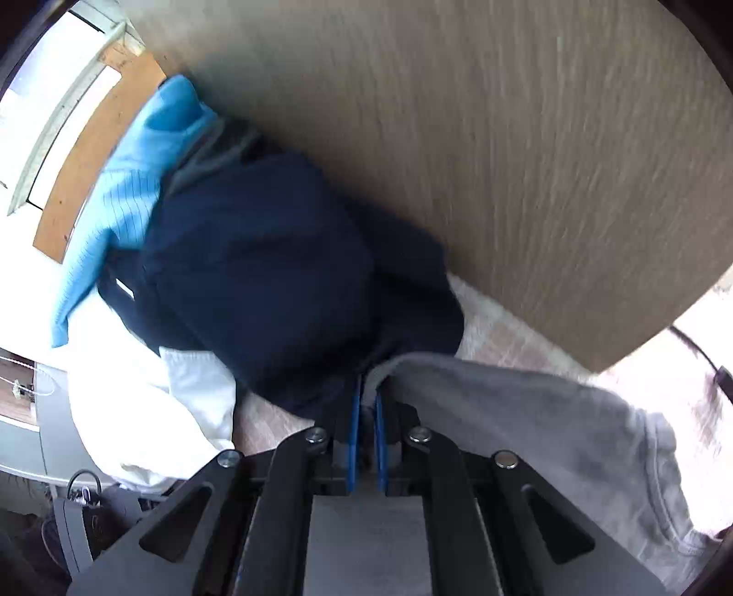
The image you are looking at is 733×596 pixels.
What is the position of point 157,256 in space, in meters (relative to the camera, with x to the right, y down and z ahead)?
(-0.102, -0.024, 0.108)

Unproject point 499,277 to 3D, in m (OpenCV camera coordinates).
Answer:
(0.066, -0.014, 0.131)

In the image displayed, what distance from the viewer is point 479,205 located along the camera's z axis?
11.0 centimetres

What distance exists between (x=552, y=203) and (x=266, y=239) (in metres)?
0.114

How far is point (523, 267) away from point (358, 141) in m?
0.100

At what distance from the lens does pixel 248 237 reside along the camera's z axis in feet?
0.364

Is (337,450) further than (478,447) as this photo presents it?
No

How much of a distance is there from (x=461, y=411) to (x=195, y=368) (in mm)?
142

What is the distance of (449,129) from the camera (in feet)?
0.289

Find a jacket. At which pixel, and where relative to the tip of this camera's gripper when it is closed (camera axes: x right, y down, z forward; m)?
(257, 275), offset (-0.049, -0.049, -0.013)

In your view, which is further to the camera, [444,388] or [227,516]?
[444,388]

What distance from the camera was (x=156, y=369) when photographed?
0.435ft

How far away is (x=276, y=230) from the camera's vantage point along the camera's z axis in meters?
0.113

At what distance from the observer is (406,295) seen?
0.141 meters

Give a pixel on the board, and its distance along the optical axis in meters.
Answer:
(504, 161), 0.082 meters

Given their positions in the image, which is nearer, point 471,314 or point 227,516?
point 227,516

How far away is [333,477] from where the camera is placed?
6.5 cm

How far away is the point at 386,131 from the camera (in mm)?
110

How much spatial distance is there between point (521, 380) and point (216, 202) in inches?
6.58
